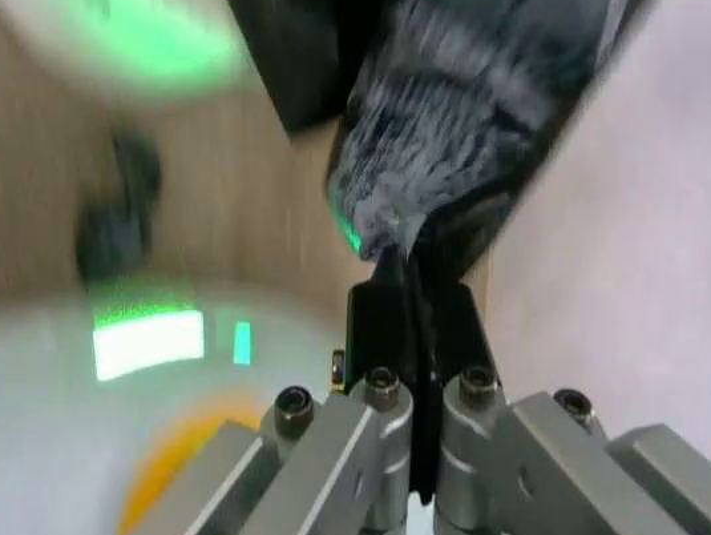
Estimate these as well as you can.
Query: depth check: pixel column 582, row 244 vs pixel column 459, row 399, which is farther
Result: Pixel column 582, row 244.
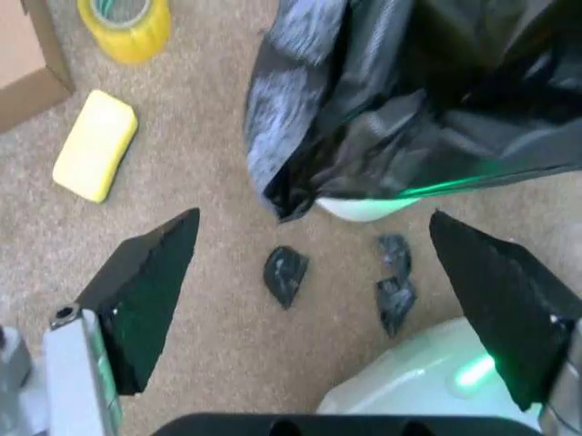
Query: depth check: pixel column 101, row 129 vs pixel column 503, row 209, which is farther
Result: Pixel column 503, row 209.
